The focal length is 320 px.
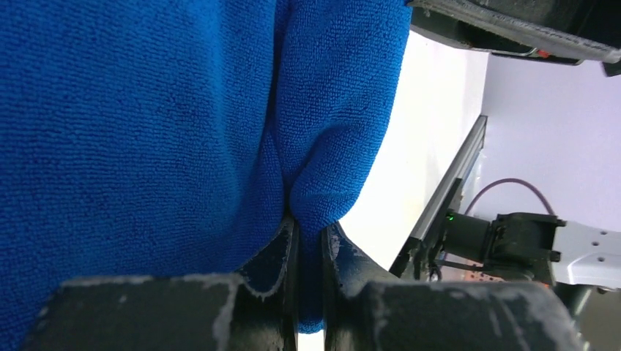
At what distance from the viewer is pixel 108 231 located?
8.9cm

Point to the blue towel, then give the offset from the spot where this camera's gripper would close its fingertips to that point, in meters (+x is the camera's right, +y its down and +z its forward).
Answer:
[146,110], offset (-0.046, -0.038, -0.060)

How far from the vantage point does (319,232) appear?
0.113 metres

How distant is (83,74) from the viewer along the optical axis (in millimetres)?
76

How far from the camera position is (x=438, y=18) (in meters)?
0.158

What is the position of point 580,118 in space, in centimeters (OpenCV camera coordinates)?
(47.7, -10.6, 56.4)

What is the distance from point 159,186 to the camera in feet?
0.319

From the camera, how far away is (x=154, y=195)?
0.318 ft

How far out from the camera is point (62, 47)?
72 millimetres

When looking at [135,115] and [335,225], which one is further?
[335,225]

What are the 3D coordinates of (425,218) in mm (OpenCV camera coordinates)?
(145, 55, 415)

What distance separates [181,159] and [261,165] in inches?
1.43

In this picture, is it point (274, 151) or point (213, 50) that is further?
point (274, 151)

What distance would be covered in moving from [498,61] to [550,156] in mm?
221

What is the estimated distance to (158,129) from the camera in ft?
0.305

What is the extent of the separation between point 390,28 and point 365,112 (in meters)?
0.031

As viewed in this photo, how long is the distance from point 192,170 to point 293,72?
0.053 meters

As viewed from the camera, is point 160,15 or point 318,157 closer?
point 160,15
